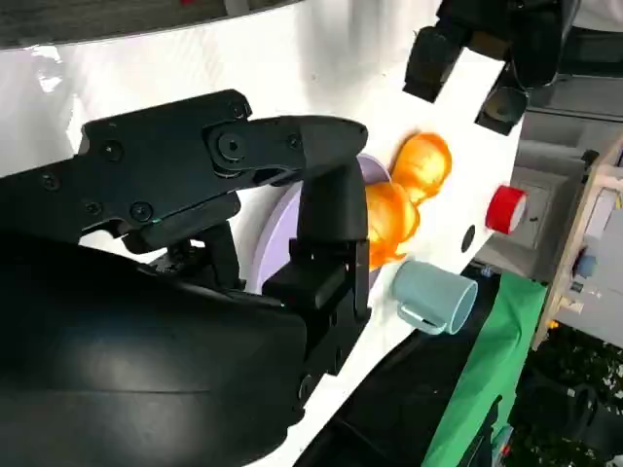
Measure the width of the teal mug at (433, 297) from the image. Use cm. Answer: 11.4 centimeters
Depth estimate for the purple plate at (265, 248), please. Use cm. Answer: 28.0 centimeters
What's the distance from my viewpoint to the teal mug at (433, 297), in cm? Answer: 49.1 centimeters
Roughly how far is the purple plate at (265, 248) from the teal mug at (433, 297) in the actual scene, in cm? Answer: 29.3 centimeters
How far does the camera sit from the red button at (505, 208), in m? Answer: 0.735 meters
